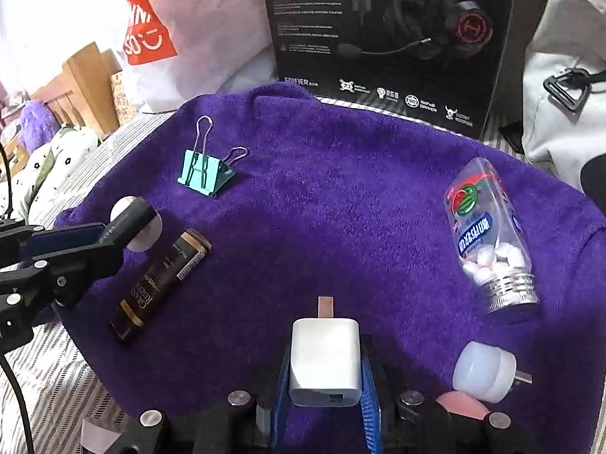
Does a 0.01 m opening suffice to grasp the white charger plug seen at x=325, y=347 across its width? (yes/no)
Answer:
no
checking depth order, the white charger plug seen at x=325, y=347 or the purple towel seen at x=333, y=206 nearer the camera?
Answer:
the white charger plug
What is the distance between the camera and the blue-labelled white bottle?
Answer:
about 0.118 m
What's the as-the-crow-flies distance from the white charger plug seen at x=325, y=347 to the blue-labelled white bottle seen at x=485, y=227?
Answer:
about 0.088 m
